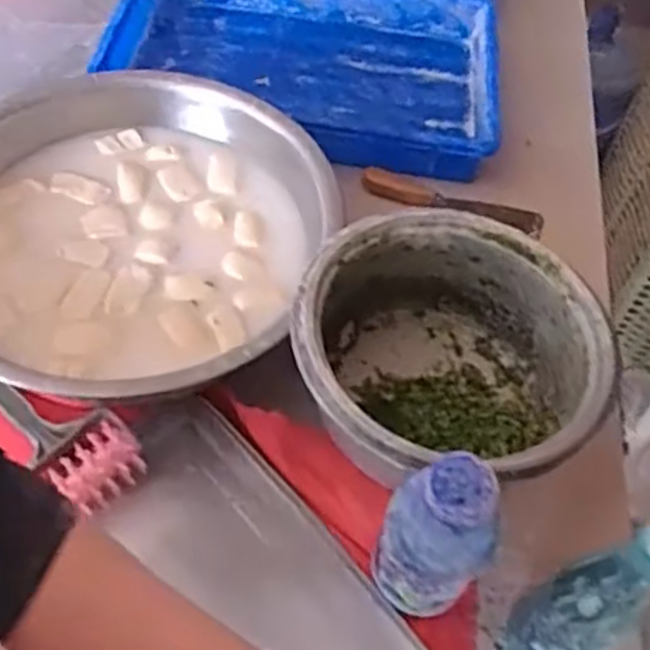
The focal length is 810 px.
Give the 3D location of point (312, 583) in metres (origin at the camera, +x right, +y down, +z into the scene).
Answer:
(-0.011, 0.208, 0.664)

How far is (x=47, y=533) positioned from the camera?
0.372m

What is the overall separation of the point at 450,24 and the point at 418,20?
4.5 centimetres

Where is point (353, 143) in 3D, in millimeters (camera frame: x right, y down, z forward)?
(32, -209, 919)

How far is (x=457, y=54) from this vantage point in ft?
3.600

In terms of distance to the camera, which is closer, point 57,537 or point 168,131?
point 57,537

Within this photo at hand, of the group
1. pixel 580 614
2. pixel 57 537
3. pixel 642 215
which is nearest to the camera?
pixel 57 537

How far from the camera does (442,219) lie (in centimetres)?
73.5

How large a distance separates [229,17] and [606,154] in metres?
1.134

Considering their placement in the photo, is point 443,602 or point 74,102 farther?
point 74,102

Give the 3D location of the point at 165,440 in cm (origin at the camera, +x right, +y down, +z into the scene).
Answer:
(-13.9, 10.0, 70.2)

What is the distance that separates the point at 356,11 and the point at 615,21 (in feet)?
2.912

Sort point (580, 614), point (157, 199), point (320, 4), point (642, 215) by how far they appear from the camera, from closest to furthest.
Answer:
1. point (580, 614)
2. point (157, 199)
3. point (320, 4)
4. point (642, 215)

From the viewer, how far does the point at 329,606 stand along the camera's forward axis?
655 millimetres

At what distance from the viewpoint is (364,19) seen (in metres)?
1.110

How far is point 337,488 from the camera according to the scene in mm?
698

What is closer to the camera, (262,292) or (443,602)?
(443,602)

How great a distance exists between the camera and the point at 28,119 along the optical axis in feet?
2.705

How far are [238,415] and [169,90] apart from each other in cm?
36.3

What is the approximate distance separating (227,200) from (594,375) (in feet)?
1.253

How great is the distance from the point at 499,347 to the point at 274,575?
30.7 cm

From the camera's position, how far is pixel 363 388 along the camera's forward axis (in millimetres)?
756

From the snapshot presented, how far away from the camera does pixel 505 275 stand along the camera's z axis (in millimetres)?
740
